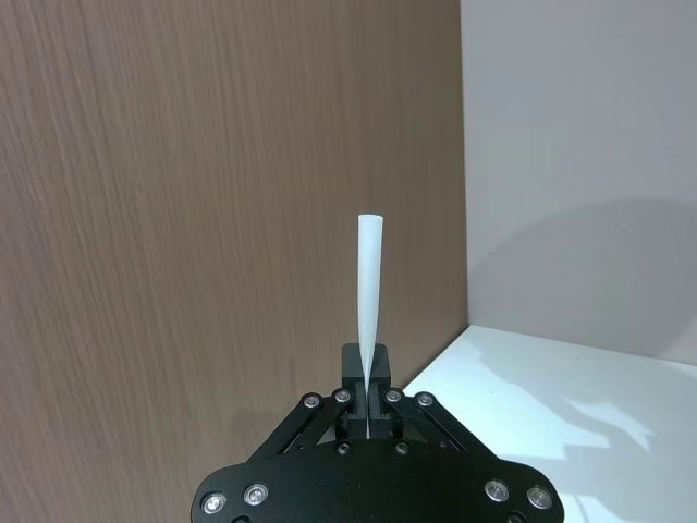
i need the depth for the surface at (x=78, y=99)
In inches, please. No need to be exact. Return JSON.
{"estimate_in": 10}
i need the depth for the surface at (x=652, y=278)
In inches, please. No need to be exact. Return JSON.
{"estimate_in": 24}
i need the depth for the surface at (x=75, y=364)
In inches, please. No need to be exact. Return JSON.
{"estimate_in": 11}
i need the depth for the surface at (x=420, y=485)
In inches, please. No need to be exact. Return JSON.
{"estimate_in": 5}
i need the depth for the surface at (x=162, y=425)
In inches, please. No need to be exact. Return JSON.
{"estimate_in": 13}
